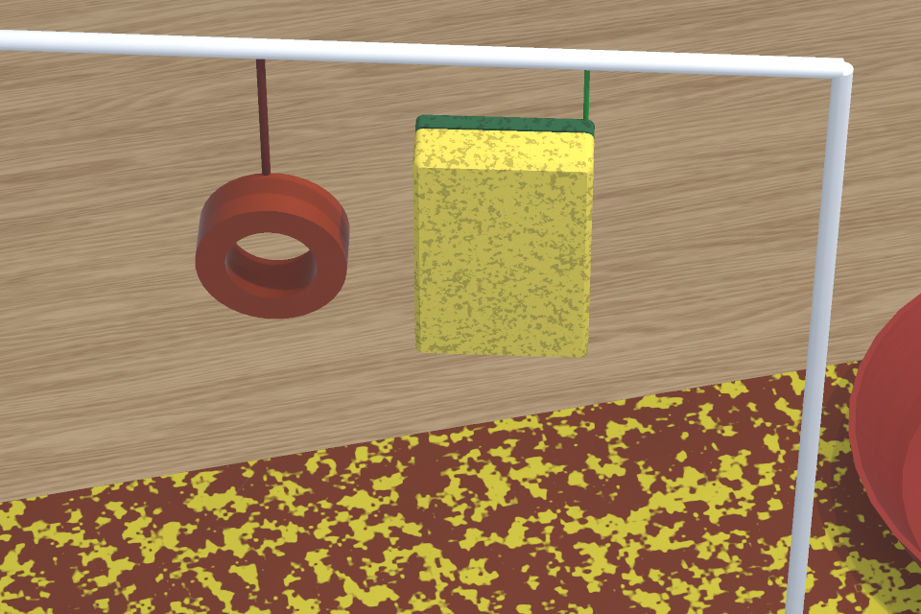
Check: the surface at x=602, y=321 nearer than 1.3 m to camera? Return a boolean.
False

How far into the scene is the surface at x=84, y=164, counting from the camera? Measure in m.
In this image, the depth of the surface at x=84, y=164 is roughly 3.15 m.

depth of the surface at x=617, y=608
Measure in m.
The surface at x=617, y=608 appears at a camera distance of 1.71 m.

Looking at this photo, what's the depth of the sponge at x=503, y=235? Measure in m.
Along the camera's viewing axis, the sponge at x=503, y=235 is 1.33 m out.

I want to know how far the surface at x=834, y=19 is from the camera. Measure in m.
The surface at x=834, y=19 sits 3.27 m from the camera.

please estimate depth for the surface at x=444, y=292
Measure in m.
The surface at x=444, y=292 lies at roughly 1.35 m from the camera.

